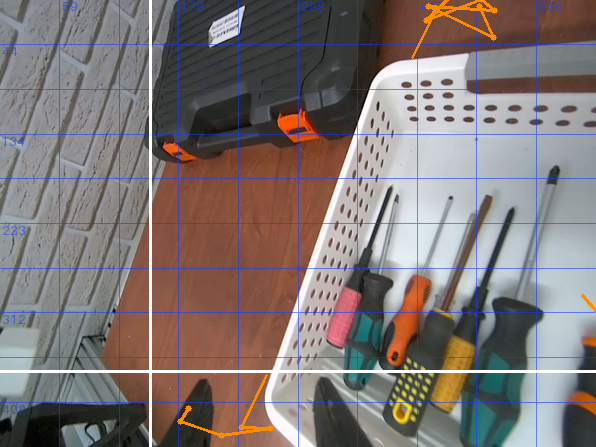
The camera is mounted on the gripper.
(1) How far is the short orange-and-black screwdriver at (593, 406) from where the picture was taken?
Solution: 17.4 centimeters
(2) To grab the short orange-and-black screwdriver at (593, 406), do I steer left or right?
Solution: right
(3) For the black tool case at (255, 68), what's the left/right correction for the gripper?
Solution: left by 0.6 centimeters
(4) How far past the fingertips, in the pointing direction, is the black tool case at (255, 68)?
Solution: 33.3 centimeters
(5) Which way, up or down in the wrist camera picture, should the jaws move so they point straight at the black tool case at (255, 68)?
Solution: up
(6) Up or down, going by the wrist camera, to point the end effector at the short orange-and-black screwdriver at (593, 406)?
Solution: down
